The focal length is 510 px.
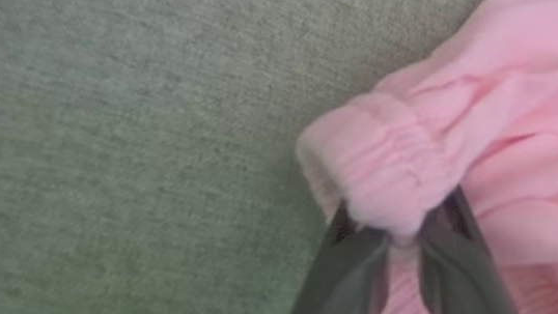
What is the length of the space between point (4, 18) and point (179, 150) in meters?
0.039

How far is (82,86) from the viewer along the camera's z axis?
103mm

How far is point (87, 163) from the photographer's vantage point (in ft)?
0.334

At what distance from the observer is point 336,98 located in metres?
0.116

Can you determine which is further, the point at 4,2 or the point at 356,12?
the point at 356,12

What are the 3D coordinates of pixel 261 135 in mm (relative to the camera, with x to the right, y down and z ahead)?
(-3, -5, 111)

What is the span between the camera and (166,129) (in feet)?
0.348

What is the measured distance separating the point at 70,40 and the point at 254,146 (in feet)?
0.131

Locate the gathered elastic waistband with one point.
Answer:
(386, 163)

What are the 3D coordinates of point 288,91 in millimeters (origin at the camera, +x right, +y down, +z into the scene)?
(2, -15, 114)

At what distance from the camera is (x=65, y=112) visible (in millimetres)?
102

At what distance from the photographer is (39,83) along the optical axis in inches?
3.98

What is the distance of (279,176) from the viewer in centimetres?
11.1

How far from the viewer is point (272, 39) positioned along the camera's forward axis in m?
0.114

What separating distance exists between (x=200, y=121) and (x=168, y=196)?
0.63 inches

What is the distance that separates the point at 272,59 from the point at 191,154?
0.027m
